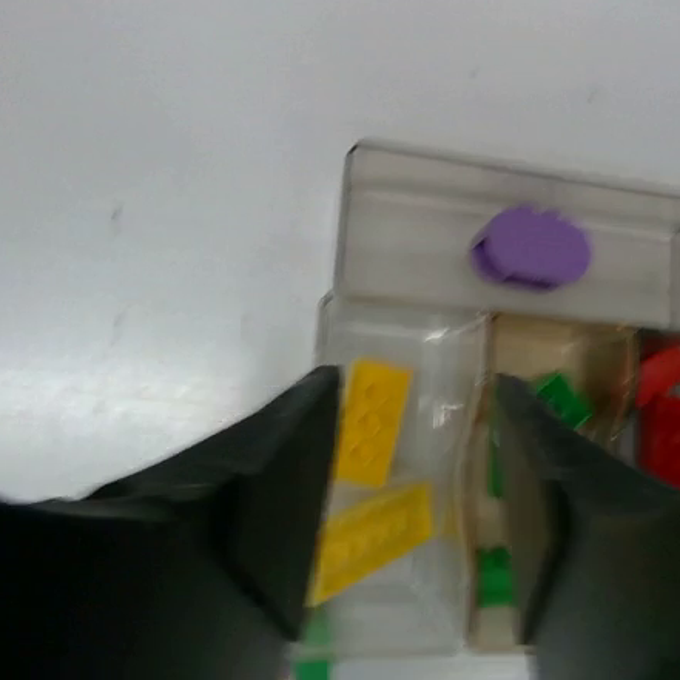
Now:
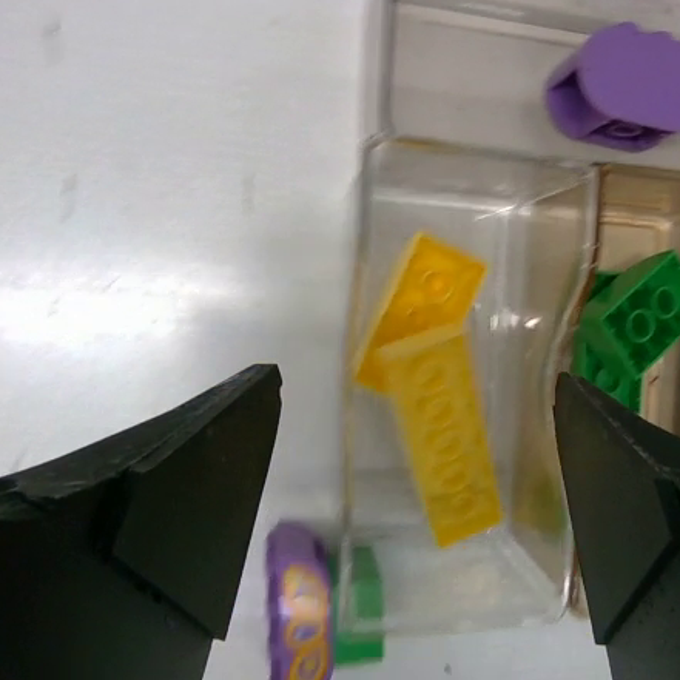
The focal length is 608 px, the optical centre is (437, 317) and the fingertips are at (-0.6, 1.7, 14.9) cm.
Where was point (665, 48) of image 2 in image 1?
[551, 225]
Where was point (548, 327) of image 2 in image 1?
[458, 428]
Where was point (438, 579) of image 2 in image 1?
[373, 623]
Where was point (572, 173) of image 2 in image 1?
[480, 314]
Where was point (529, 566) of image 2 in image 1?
[444, 617]
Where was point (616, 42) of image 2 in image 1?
[514, 220]
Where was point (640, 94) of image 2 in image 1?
[533, 257]
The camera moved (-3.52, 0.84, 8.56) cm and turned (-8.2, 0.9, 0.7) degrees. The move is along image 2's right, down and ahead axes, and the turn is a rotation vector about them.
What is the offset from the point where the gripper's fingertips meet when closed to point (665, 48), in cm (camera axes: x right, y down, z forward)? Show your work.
Match in image 1: (551, 225)
Lens distortion: small
Corrected for the turn = (551, 225) rotated by (8.2, -0.9, -0.7) degrees = (543, 132)
Disparity in x = 543 - 665 = -122 px
Pixels from centre = 543 - 437 = 106 px
Depth = (focal length · move right - pixels from centre · move ahead) / disparity = (608 · (-3.52) - 106 · 8.56) / (-122) = (-2140.16 - 907.36) / (-122) = -3047.52 / (-122) = 25.0 cm
Right of the camera ≈ 9.5 cm
Down from the camera ≈ -11.2 cm
Offset = (right, down, depth) - fingertips = (9.5, -11.2, 25.0) - (-0.6, 1.7, 14.9) = (10.1, -12.9, 10.1) cm
If I closed now, would that point be between the fingertips? no
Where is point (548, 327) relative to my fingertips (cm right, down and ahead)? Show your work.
Match in image 1: (458, 428)
Lens distortion: small
Corrected for the turn = (458, 428) rotated by (8.2, -0.9, -0.7) degrees = (449, 340)
Disparity in x = 449 - 548 = -99 px
Pixels from centre = 449 - 437 = 12 px
Depth = (focal length · move right - pixels from centre · move ahead) / disparity = (608 · (-3.52) - 12 · 8.56) / (-99) = (-2140.16 - 102.72) / (-99) = -2242.88 / (-99) = 22.7 cm
Right of the camera = (x - centre x) · depth / focal length = (548 - 437) · 22.7 / 608 = 4.1 cm
Down from the camera = (y - centre y) · depth / focal length = (327 - 317) · 22.7 / 608 = 0.4 cm
Offset = (right, down, depth) - fingertips = (4.1, 0.4, 22.7) - (-0.6, 1.7, 14.9) = (4.7, -1.3, 7.8) cm
If I closed now, would that point be between the fingertips? no
